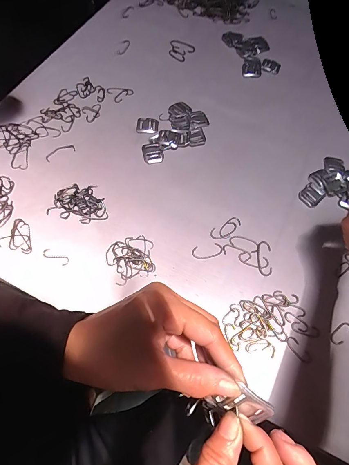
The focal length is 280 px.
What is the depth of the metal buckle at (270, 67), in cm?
53.2
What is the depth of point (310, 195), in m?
0.412
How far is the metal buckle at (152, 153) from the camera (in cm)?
43.1
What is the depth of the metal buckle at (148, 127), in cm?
45.6
